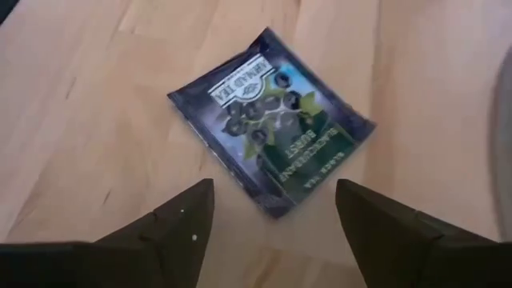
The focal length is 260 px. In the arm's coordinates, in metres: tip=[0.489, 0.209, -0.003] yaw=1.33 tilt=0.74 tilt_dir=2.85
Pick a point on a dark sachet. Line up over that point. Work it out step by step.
Dark sachet: at (269, 152)
Going straight down, the gripper lands at: (278, 190)
Gap right in the image ≈ -0.003 m
Gap up in the image ≈ 0.017 m
Image right, in the arm's axes = (cos(yaw), sin(yaw)) = (cos(1.33), sin(1.33)) = (0.238, 0.971)
Image up, in the arm's axes = (-sin(yaw), cos(yaw)) = (-0.971, 0.238)
Move = gap right · image right + gap up · image up = -0.003 · (0.238, 0.971) + 0.017 · (-0.971, 0.238) = (-0.017, 0.001) m
Goal = tip + move = (0.489, 0.209) + (-0.017, 0.001) = (0.472, 0.210) m
Length of the move = √((-0.017)² + 0.001²) = 0.017 m
Lined up before moving (within 0.02 m)? 0.017 < 0.02, so yes
